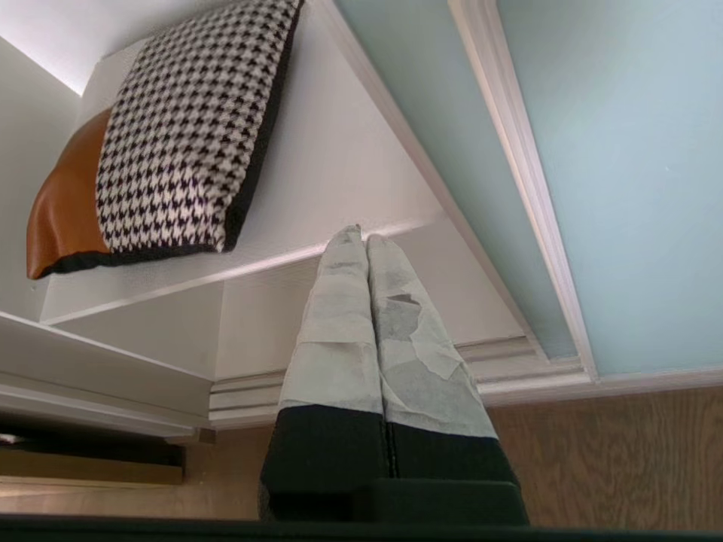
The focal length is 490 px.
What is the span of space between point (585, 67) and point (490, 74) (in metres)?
0.042

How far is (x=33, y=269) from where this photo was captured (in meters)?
0.656

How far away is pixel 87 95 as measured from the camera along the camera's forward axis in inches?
30.04

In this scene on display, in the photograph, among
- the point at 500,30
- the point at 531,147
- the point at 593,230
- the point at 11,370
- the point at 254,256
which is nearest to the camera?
the point at 500,30

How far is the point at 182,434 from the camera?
1107 millimetres

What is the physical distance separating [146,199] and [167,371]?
57.6 centimetres

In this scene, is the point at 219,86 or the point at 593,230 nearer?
the point at 593,230

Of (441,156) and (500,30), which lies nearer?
(500,30)

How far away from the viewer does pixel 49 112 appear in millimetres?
843

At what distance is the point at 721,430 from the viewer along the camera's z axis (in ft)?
2.628

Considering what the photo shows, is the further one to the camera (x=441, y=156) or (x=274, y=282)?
(x=274, y=282)

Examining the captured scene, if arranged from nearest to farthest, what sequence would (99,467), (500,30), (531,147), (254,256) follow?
(500,30)
(531,147)
(254,256)
(99,467)

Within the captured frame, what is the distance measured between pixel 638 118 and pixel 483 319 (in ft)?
2.211

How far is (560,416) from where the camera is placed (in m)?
0.889

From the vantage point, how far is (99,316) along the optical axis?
2.866 ft

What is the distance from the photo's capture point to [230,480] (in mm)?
1115

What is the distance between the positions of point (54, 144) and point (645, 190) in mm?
925

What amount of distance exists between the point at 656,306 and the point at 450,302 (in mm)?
469

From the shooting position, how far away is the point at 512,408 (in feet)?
3.022

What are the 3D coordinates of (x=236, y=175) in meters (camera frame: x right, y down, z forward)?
(-0.143, -0.110, 0.548)

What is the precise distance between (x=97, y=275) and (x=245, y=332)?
0.460 meters

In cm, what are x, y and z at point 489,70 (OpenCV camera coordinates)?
(5.7, -9.0, 22.4)

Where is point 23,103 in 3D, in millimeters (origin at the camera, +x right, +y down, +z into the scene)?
(-593, -295, 801)
